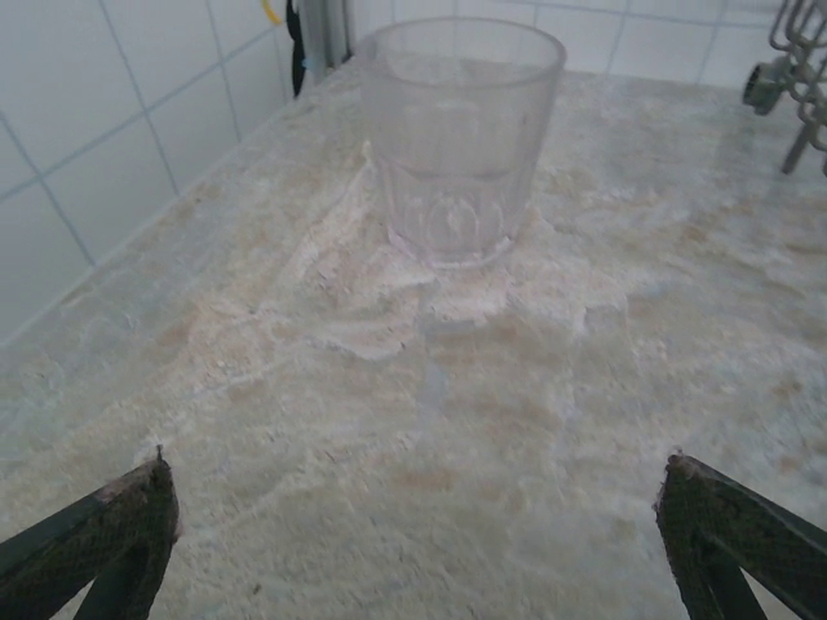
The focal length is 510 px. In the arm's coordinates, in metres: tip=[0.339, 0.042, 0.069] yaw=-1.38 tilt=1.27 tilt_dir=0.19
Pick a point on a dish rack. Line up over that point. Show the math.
Dish rack: pixel (796, 74)
Where the gripper would land: (418, 597)
Offset right in the image ≈ 0.245 m
Offset up in the image ≈ 0.295 m
Image right, in the arm's axes = (cos(yaw), sin(yaw)) = (cos(-1.38), sin(-1.38)) = (0.190, -0.982)
Image up, in the arm's axes = (-sin(yaw), cos(yaw)) = (0.982, 0.190)
Move = offset right × image right + offset up × image up = 0.245 × (0.190, -0.982) + 0.295 × (0.982, 0.190) = (0.336, -0.185) m
Target = tip + move = (0.339, 0.042) + (0.336, -0.185) = (0.675, -0.143) m
Distance to move = √(0.336² + (-0.185)²) = 0.384 m
Lined up already (within 0.02 m)? 0.384 ≥ 0.02, so no
